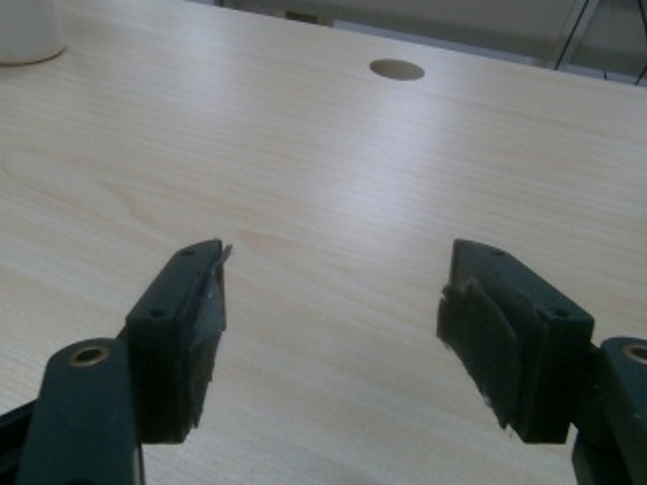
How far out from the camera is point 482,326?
0.087 metres

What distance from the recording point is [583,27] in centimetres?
135.7

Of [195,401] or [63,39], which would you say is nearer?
[195,401]

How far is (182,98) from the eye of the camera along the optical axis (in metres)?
0.319

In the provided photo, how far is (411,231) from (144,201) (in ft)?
0.461

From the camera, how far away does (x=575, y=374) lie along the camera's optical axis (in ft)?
0.236

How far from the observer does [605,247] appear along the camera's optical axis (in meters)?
0.236

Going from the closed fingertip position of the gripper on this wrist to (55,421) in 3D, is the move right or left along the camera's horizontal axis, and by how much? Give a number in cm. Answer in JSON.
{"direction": "left", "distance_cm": 3.4}

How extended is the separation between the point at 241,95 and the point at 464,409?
26.6 cm

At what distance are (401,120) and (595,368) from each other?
0.276 m

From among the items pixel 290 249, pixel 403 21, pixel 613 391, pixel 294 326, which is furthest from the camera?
pixel 403 21

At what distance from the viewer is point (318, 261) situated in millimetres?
207

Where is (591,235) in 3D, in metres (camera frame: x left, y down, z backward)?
(-0.143, -0.004, -0.243)

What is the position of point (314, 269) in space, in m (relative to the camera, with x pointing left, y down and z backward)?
(0.004, 0.013, -0.203)

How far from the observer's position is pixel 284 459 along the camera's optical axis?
0.139 m

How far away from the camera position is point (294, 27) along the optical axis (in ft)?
1.523

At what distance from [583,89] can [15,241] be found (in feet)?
1.464

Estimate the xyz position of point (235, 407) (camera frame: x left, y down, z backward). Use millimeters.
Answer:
(31, 57, -150)

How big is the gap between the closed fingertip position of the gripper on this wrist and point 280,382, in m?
0.067

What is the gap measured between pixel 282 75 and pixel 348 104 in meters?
0.070

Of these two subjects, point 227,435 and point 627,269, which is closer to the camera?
point 227,435

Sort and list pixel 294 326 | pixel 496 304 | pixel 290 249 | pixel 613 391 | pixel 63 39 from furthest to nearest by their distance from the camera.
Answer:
pixel 63 39, pixel 290 249, pixel 294 326, pixel 496 304, pixel 613 391

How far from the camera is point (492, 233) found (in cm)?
23.5

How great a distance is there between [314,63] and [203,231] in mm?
240

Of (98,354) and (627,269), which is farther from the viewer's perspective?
(627,269)

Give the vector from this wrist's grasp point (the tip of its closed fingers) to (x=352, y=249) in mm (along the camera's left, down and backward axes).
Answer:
(-12, -3, -103)

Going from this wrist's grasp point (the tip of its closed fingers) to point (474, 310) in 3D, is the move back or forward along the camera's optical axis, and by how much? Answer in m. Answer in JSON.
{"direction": "back", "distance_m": 0.023}
